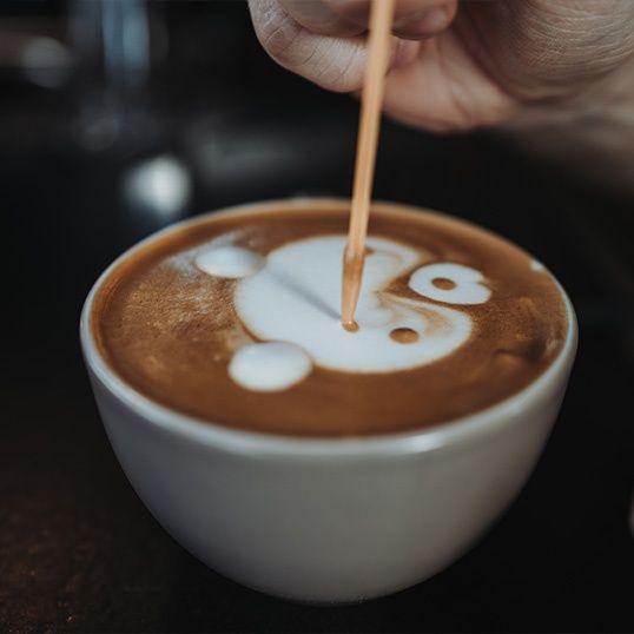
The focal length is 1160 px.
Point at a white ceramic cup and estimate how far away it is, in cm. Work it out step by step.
Pixel: (324, 482)
Edges: (126, 471), (519, 489)
Apparent size = √((519 - 126)² + (489 - 471)²) = 393 px
Actual size ≈ 7.8 cm
Depth = focal length · actual size / apparent size = 1160 · 7.8 / 393 = 23.0 cm
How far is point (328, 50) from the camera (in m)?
0.307
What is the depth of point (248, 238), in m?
0.310
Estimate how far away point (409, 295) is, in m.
0.279
